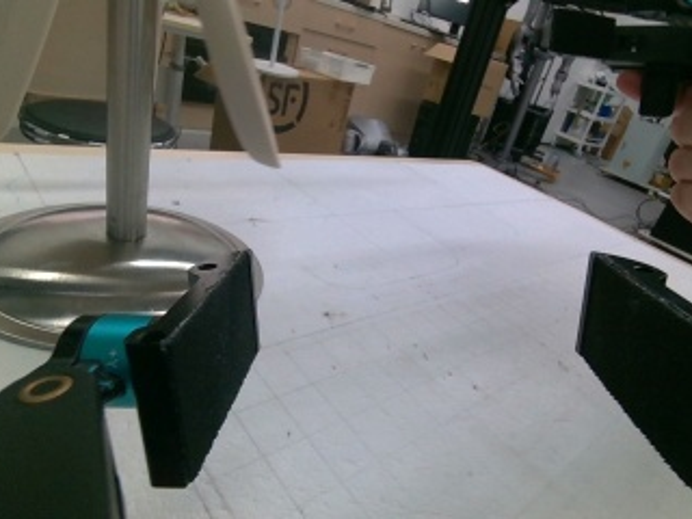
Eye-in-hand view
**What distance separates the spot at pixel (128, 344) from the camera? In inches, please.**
2.7 inches

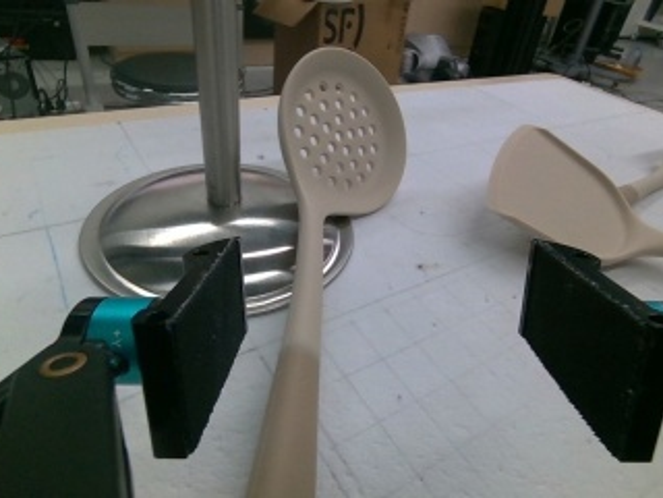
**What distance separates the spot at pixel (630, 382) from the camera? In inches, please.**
2.7 inches

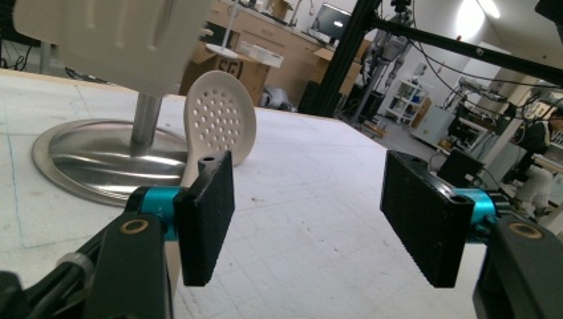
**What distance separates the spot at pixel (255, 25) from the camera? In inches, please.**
110.5 inches

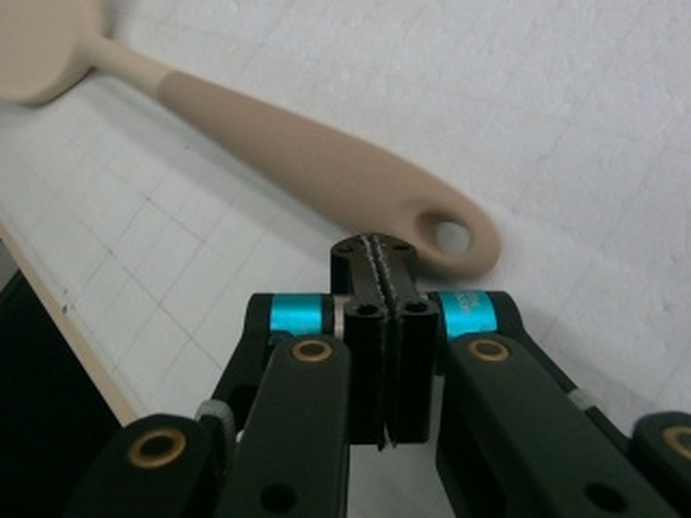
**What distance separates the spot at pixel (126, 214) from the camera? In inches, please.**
6.7 inches

